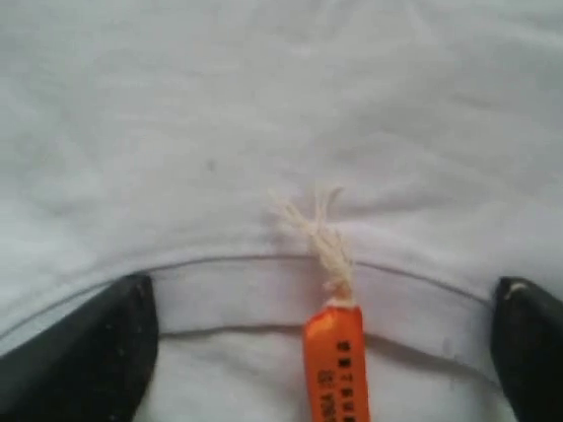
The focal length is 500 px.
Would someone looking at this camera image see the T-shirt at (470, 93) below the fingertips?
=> No.
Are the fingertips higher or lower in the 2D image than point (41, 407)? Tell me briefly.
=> In the 2D image, the fingertips appear higher than point (41, 407).
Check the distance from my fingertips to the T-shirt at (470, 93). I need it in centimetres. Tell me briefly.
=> Measured at the fingertips, my distance to the T-shirt at (470, 93) is 6 centimetres.
